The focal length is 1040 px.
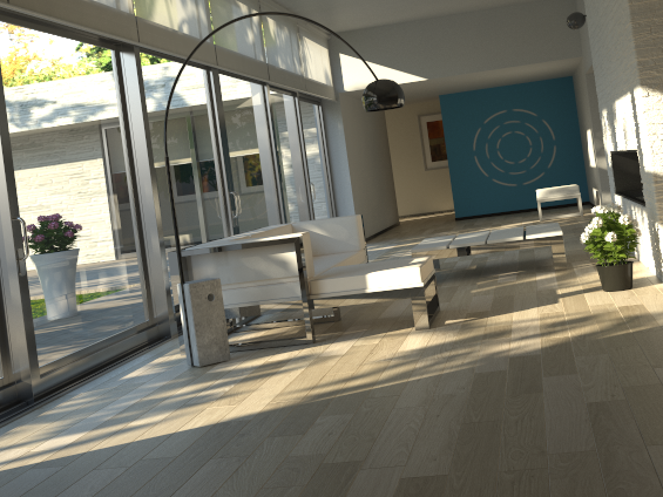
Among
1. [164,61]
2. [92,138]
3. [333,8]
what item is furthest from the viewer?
[333,8]

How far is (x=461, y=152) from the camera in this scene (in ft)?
58.6

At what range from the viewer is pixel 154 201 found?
7.30 meters

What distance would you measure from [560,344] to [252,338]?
235 centimetres

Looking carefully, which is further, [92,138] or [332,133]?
[332,133]

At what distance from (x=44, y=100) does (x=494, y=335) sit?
9.60 ft

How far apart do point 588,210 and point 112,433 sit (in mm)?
12454

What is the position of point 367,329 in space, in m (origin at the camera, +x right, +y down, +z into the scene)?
(0.23, 0.50, 6.51)

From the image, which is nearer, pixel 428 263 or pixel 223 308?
pixel 223 308

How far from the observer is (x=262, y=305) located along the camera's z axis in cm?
637

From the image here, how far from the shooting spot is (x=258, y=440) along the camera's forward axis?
13.2ft

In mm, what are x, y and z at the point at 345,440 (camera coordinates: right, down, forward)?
(52, 691, 3844)

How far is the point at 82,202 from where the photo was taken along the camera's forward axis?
6461 millimetres

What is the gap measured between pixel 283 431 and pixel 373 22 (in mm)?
10749

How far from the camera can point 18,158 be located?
18.7 feet

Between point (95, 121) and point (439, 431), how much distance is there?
3866 mm

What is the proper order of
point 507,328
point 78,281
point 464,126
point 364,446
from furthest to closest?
point 464,126, point 78,281, point 507,328, point 364,446

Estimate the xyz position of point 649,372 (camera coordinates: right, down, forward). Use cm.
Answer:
(129, 50, 427)

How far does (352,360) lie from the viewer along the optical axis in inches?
216

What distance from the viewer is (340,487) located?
3.27 metres

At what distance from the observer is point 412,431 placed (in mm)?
3829

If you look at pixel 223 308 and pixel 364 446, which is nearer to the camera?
pixel 364 446

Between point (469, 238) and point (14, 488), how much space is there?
568 cm
